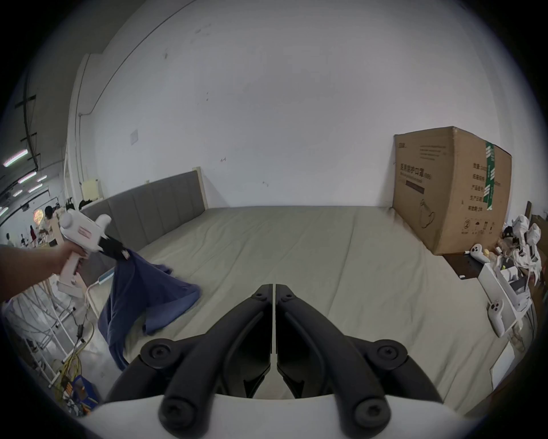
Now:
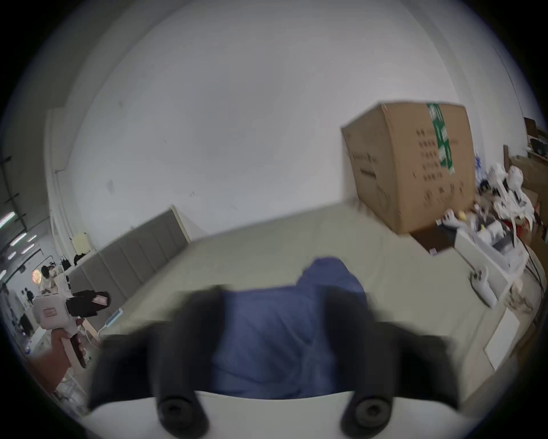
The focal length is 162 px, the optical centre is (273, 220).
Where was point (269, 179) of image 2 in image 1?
[310, 164]
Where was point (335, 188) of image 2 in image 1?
[373, 192]
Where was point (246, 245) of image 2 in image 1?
[275, 226]
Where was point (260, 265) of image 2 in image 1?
[295, 251]
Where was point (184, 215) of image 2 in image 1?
[208, 180]
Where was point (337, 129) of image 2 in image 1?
[391, 136]
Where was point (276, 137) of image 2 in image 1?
[329, 124]
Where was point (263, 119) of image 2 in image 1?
[319, 102]
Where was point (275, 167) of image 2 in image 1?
[321, 154]
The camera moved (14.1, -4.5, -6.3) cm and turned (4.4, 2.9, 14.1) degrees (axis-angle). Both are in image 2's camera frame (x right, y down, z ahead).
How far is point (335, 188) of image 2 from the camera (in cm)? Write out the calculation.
Same point in image 1: (373, 192)
Lens distortion: too large to triangulate
Estimated depth ≈ 107.6 cm
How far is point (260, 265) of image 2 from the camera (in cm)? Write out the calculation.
Same point in image 1: (295, 251)
Lens distortion: small
With the camera's turn undone = (295, 251) rotated by (-4.4, -2.9, -14.1) degrees = (296, 258)
Shift in x = 296 - 260 = 36 px
Pixels from centre = 296 - 273 = 23 px
Depth = (focal length × move right - pixels from centre × move ahead) / shift = (162 × 14.1 - 23 × (-6.3)) / 36 = (2284.2 - (-144.9)) / 36 = 2429.1 / 36 = 67.5 cm
